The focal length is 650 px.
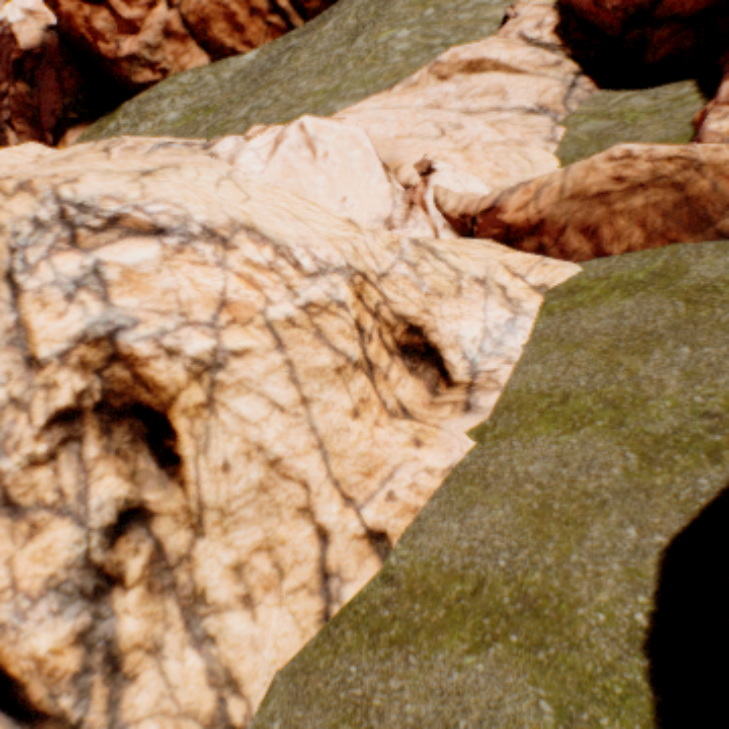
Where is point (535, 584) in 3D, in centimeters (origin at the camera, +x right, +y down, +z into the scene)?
(178, 222, 732)

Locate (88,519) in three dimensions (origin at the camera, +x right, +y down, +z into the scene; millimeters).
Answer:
(-2944, 1589, 7190)

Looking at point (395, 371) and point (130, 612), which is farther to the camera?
point (395, 371)

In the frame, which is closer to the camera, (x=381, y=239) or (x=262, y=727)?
(x=262, y=727)

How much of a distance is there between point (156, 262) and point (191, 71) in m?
40.6

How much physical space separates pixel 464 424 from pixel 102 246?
5.68 metres

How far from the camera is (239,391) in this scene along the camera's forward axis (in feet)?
26.6

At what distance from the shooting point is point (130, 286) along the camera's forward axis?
25.7ft

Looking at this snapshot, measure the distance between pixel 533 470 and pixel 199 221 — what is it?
5463 millimetres

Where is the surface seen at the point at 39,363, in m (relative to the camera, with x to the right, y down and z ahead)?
(-3.61, -0.04, 7.20)

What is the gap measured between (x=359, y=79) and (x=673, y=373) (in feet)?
70.5

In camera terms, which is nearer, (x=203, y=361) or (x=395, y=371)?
(x=203, y=361)

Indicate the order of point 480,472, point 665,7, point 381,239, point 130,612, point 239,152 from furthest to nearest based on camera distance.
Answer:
point 665,7 → point 239,152 → point 381,239 → point 480,472 → point 130,612

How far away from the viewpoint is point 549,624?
22.6ft

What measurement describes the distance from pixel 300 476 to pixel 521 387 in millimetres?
3685

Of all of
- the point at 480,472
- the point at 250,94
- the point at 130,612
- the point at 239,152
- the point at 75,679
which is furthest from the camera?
the point at 250,94

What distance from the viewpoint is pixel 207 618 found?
7.80 meters

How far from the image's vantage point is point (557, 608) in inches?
275

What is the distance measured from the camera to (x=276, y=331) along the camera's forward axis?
8.40 metres

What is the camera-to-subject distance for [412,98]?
20.8 meters

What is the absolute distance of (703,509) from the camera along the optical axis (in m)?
7.10

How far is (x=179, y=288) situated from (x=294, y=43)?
36.0 metres

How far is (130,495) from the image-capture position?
24.8 ft
